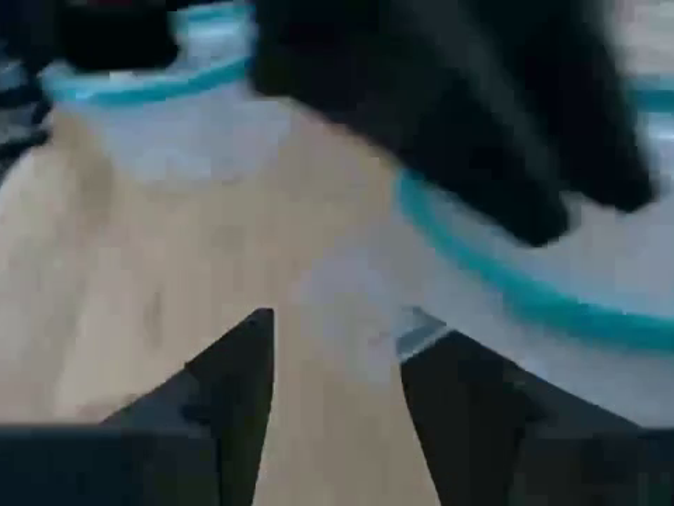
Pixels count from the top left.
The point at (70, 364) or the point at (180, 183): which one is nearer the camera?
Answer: The point at (70, 364).
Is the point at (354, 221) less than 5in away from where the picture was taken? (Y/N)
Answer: N.
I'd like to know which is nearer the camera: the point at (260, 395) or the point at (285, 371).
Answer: The point at (260, 395).
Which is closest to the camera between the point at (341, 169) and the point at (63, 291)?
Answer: The point at (63, 291).
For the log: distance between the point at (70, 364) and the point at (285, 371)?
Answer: About 3.9in.
